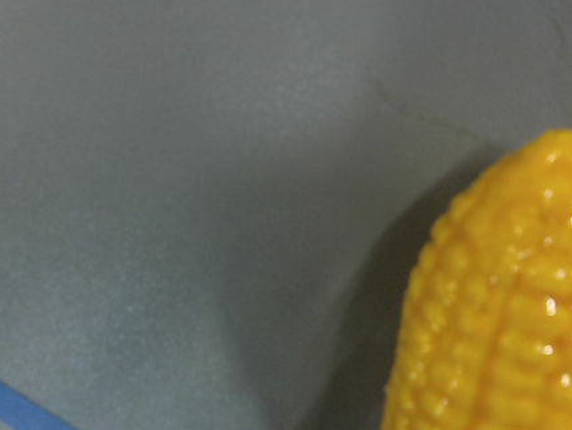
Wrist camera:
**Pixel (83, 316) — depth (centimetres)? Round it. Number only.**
14

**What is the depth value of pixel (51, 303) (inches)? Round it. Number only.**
6

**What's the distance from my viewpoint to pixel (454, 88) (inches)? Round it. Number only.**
4

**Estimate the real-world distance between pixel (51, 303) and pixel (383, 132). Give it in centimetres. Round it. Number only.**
8

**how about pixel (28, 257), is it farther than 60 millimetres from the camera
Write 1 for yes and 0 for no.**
1

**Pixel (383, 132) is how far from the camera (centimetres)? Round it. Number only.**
11

